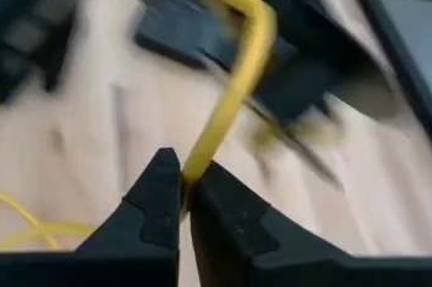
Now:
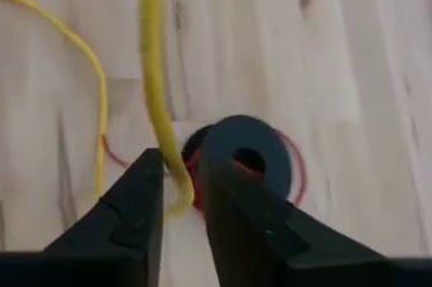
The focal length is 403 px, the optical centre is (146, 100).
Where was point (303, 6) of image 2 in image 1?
[266, 177]
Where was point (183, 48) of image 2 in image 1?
hidden
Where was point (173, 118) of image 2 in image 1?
out of view
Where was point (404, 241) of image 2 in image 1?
out of view
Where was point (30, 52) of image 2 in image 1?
hidden
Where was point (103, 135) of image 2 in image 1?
out of view
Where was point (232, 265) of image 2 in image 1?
on the gripper
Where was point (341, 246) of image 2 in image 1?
on the gripper
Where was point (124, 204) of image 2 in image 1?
on the gripper
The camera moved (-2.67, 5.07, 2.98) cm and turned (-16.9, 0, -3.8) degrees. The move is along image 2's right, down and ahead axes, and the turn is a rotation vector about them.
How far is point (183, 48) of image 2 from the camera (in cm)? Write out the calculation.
Match in image 1: hidden, so can't triangulate
Depth by eye ≈ 29.7 cm
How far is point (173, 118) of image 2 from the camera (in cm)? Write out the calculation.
Match in image 1: out of view, so can't triangulate
Depth by eye ≈ 28.2 cm
